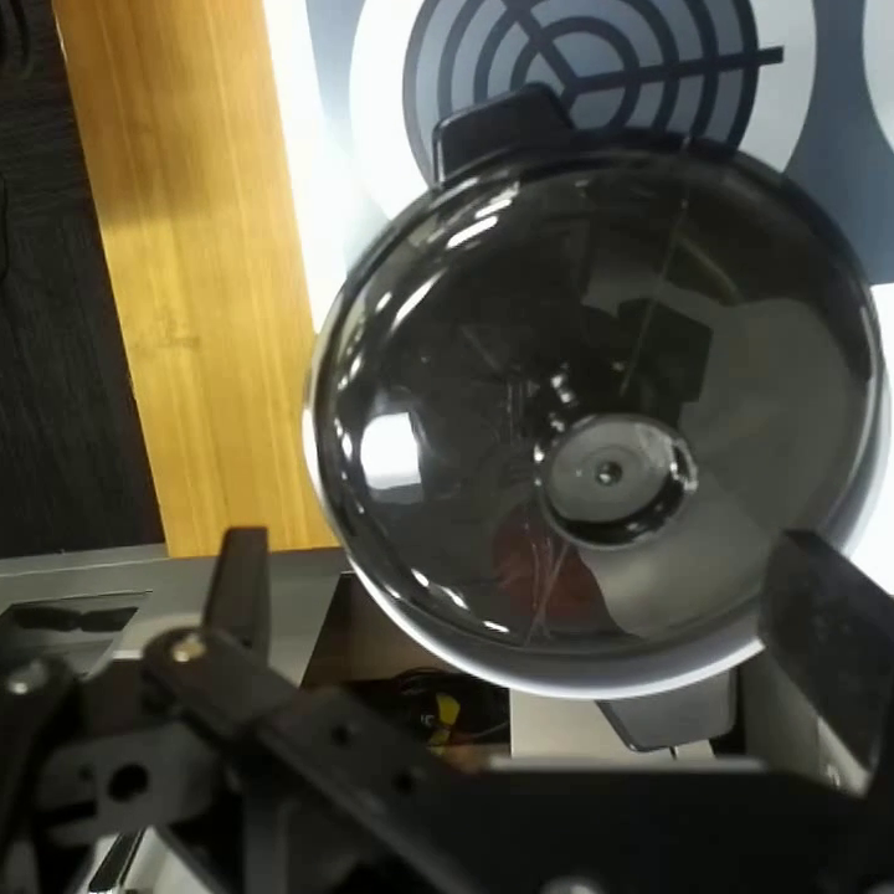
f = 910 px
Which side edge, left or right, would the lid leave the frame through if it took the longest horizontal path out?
left
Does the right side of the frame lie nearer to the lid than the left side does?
yes
